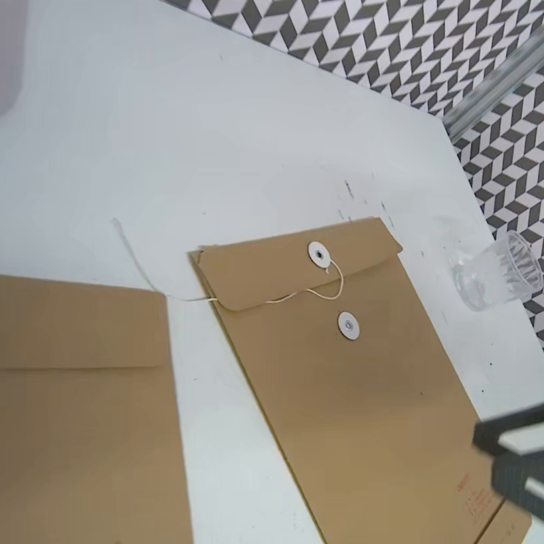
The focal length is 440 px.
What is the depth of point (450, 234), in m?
0.606
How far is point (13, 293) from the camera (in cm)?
23.7
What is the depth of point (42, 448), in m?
0.220
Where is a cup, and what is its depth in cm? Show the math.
Location: (501, 275)
Endpoints: (481, 251), (516, 300)
Apparent size = √((516 − 481)² + (300 − 251)²) = 60 px
Physical size ≈ 6.8 cm
Depth = focal length × physical size ÷ apparent size = 440 × 6.8 ÷ 60 = 49.9 cm
